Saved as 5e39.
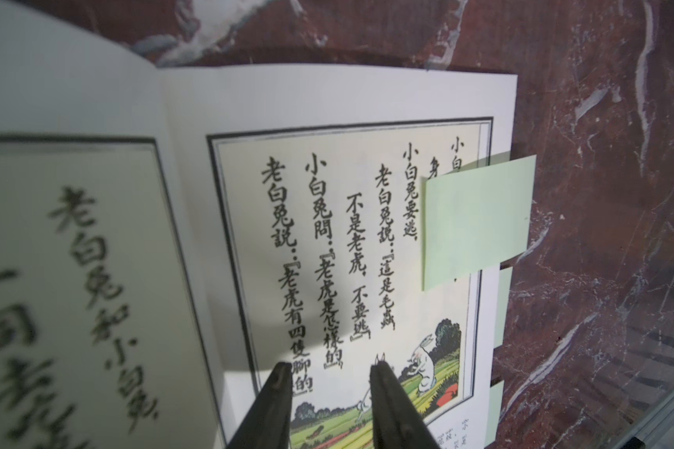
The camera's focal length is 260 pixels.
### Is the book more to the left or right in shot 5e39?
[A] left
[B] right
A

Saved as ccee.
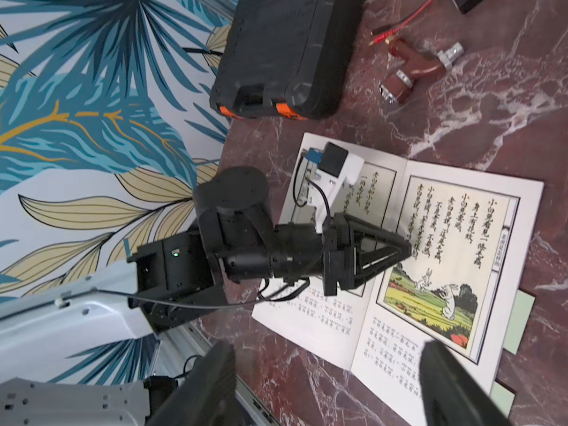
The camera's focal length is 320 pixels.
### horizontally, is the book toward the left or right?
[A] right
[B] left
A

